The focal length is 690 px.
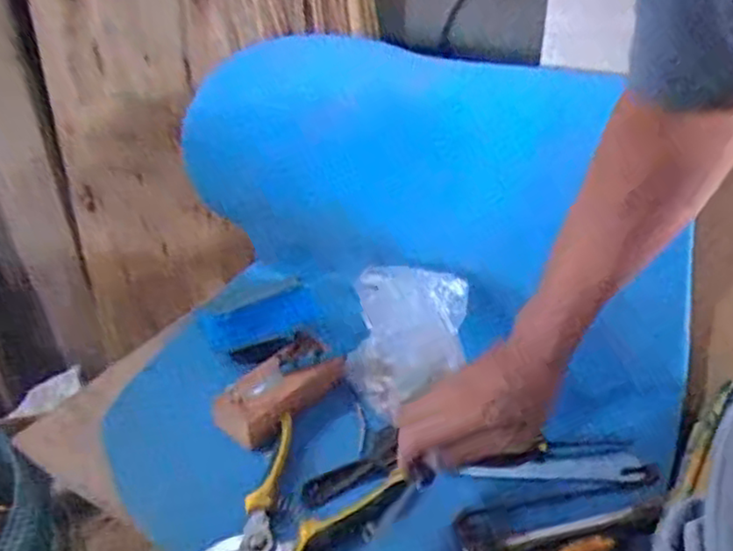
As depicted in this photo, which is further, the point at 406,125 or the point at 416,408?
the point at 406,125

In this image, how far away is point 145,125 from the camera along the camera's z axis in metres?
1.14

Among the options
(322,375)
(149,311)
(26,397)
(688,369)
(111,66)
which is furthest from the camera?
(26,397)

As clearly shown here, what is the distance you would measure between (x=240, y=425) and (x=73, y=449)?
0.19m

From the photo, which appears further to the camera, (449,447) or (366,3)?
(366,3)

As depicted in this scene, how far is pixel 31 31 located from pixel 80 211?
0.866 ft

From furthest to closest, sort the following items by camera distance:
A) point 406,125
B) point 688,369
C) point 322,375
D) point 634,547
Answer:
point 406,125 → point 322,375 → point 688,369 → point 634,547

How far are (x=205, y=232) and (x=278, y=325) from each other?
1.268 ft

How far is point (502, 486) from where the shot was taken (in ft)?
2.02

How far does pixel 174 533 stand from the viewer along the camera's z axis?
0.61 m

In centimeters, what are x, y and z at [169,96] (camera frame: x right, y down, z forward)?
(-29.6, -27.0, 104.4)

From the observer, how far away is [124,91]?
1066 millimetres

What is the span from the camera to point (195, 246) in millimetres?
1056

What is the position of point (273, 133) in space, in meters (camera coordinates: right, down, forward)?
(-0.101, -0.153, 0.749)

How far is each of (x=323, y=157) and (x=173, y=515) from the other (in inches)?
16.06

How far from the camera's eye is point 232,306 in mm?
708

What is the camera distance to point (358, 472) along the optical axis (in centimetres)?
61.1

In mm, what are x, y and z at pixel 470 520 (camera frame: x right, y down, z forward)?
(86, 204, 578)

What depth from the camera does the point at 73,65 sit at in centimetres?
104.6

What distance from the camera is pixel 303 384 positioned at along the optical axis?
0.67 meters

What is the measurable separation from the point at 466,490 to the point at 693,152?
34.2 centimetres

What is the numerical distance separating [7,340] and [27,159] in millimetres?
320

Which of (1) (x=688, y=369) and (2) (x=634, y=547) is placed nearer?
(2) (x=634, y=547)
